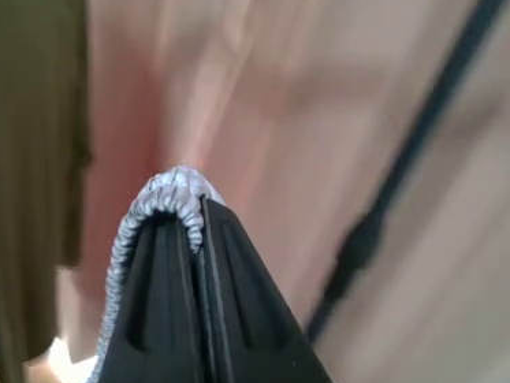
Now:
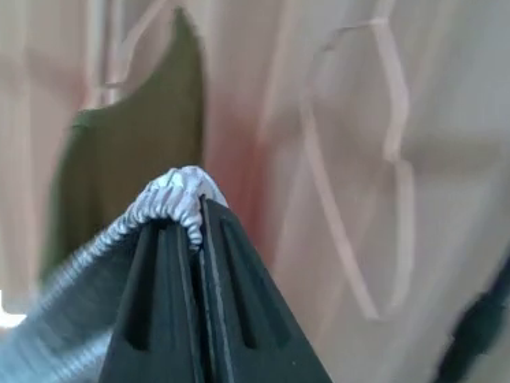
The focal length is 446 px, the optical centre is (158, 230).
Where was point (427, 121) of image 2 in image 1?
[319, 46]
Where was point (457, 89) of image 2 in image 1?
[347, 13]
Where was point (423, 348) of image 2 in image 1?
[313, 272]
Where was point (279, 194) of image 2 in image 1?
[177, 126]
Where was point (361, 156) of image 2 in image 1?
[257, 83]
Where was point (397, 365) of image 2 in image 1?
[290, 291]
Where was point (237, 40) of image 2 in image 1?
out of view
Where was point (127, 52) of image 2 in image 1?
out of view
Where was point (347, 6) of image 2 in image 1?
out of view
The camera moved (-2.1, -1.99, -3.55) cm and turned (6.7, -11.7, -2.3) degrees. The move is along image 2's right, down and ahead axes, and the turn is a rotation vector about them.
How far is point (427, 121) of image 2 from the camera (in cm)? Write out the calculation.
Match in image 1: (319, 46)
Lens distortion: small
Without the rotation = (319, 46) rotated by (-6.7, 11.7, 2.3) degrees = (429, 98)
Parallax in y = 98 - 121 = -23 px
Pixels from centre = 98 - 230 = -132 px
Depth = (focal length · move down - pixels from centre · move ahead) / parallax = (446 · (-1.99) - (-132) · (-3.55)) / (-23) = (-887.54 - 468.6) / (-23) = -1356.14 / (-23) = 59.0 cm
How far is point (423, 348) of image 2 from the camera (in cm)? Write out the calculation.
Match in image 1: (313, 272)
Lens distortion: small
Without the rotation = (313, 272) rotated by (-6.7, 11.7, 2.3) degrees = (426, 342)
Parallax in y = 342 - 348 = -6 px, too small to triangulate
Depth by eye ≈ 72.5 cm
